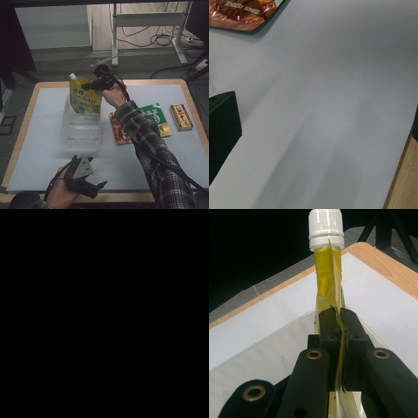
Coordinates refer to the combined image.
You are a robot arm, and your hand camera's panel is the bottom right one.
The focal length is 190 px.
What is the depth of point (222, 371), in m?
0.204
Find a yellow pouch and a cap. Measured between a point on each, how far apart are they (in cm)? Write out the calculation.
Yellow pouch: at (329, 287), depth ≈ 11.1 cm
Cap: at (325, 229), depth ≈ 9.5 cm
Gap across the image ≈ 2.7 cm
Depth gap = 11.1 - 9.5 = 1.6 cm
Straight-line distance = √(gap across the image² + depth gap²) = √(2.7² + 1.6²) = 3.1 cm
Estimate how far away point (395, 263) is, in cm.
39.6
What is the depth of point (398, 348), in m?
0.263
